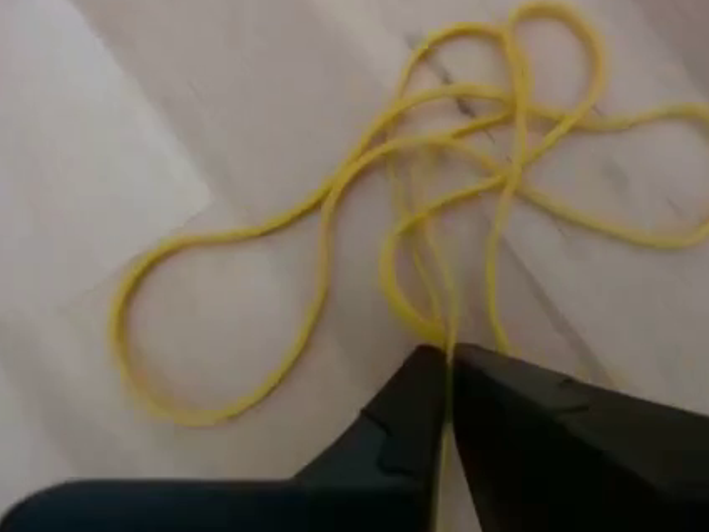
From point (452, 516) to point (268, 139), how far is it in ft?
0.28

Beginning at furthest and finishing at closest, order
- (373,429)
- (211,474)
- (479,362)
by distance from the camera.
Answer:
(211,474)
(479,362)
(373,429)

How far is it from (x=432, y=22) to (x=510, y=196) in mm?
42

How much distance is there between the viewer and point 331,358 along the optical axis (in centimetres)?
11.0

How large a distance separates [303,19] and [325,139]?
1.07 inches

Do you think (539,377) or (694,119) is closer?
(539,377)

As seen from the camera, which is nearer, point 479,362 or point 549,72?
point 479,362

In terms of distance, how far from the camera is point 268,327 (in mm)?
111

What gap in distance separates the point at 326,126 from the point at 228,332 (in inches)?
1.86

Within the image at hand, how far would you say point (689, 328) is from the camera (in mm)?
110

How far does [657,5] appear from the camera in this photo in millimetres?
119

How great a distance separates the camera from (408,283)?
0.365ft

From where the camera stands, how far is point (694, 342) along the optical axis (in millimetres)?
110

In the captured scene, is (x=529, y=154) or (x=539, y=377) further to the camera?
(x=529, y=154)

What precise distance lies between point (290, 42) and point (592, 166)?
0.07 m

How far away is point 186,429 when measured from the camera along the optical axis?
4.27 inches

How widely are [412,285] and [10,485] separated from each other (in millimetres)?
87

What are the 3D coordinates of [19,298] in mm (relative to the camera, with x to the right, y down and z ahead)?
(-66, 6, 111)

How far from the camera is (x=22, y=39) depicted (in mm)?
118

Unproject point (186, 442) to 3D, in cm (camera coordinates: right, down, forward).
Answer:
(-3.3, 3.5, 10.8)

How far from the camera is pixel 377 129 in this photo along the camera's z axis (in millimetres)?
115

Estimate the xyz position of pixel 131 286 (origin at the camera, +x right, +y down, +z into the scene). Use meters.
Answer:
(-0.044, 0.004, 0.111)

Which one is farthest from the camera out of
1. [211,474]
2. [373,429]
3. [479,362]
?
[211,474]
